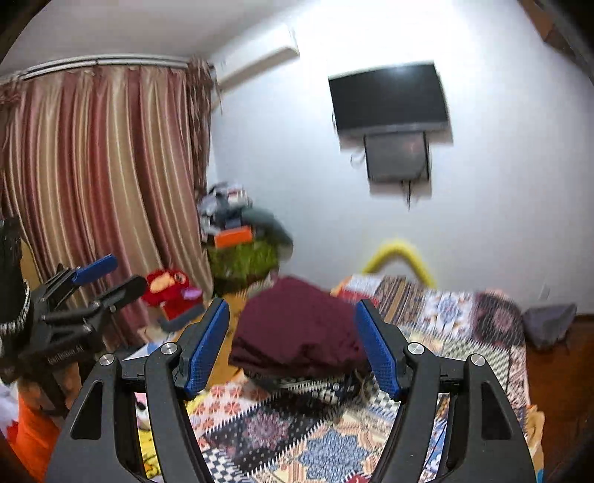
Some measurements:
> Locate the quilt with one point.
(297,431)
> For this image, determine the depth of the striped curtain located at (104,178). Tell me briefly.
The camera is 1198 millimetres from the striped curtain located at (104,178).
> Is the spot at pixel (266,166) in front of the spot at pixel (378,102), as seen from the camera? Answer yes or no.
no
